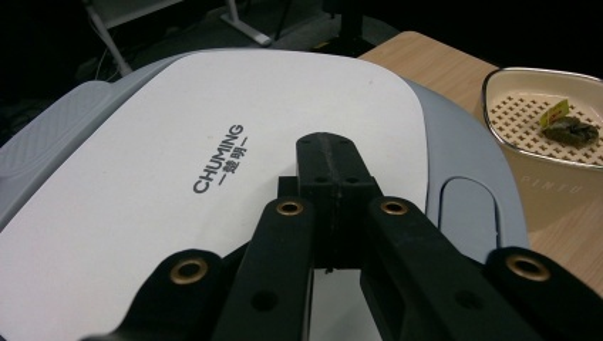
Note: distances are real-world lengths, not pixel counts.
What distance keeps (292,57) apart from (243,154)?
8.2cm

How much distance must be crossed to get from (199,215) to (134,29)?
2.219 meters

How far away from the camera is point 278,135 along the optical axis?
4.95 inches

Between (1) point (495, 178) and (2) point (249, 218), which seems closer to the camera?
(2) point (249, 218)

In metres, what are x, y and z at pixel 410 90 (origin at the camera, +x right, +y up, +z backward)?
(0.052, 0.038, -0.145)

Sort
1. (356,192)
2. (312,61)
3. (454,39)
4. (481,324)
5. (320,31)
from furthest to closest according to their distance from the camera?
(320,31), (454,39), (312,61), (356,192), (481,324)

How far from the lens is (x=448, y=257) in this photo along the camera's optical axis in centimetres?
5.9

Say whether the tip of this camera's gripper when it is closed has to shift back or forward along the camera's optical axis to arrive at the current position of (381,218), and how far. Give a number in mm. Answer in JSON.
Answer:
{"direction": "back", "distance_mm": 40}

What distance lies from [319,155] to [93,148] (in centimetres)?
10.0

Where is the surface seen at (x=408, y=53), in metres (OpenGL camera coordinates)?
(0.210, 0.226, -0.593)

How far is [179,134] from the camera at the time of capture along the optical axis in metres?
0.131

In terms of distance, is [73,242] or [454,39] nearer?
[73,242]

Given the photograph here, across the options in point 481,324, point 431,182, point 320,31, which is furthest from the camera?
point 320,31

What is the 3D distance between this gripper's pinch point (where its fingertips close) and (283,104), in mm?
52

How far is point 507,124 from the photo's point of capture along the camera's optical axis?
33.1 cm

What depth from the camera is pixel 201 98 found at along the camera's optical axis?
152mm

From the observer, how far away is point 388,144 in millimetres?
117

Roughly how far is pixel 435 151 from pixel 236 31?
2.117m

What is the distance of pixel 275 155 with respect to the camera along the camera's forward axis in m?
0.117

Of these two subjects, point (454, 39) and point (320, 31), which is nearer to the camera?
point (454, 39)

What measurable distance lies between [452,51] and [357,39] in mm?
1103

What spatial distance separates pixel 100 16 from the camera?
1.551 m

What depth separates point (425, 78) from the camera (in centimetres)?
54.7

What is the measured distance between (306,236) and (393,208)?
0.025m

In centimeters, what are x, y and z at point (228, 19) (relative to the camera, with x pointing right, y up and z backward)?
(-47.4, 99.6, -202.3)

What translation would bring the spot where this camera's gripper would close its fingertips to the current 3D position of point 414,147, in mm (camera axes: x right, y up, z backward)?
(36, 16, -14)

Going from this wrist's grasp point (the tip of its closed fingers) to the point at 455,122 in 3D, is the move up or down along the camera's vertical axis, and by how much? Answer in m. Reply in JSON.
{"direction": "up", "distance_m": 0.027}
